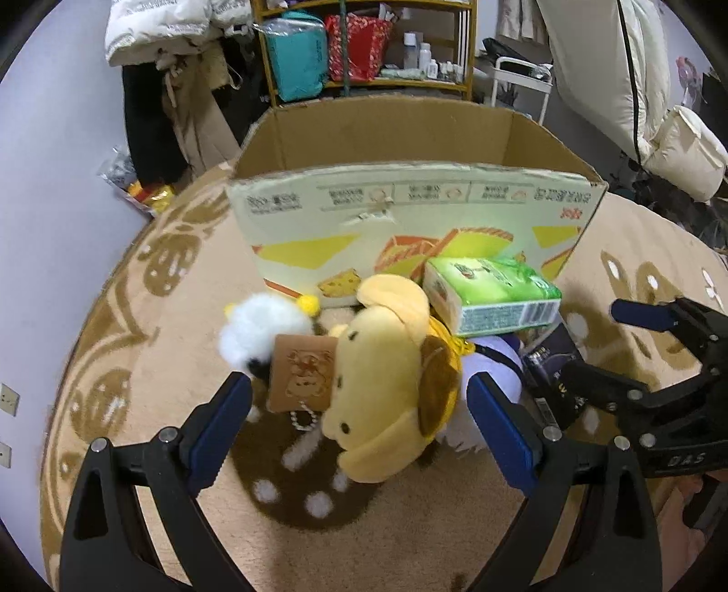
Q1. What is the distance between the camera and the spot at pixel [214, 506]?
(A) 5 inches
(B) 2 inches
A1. (A)

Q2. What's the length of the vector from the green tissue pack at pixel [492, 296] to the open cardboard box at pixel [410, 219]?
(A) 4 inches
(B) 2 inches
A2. (B)

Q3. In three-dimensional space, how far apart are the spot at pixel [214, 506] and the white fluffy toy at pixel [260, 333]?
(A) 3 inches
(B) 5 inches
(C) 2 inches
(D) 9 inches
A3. (B)

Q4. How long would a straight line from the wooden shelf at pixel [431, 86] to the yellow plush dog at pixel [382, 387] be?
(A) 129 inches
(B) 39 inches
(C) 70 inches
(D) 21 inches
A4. (B)

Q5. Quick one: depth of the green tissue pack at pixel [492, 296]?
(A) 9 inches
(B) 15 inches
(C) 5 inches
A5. (C)

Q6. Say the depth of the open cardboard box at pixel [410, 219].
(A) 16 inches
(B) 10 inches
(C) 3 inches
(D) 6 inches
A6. (D)

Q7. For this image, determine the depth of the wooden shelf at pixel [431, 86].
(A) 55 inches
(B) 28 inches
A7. (B)

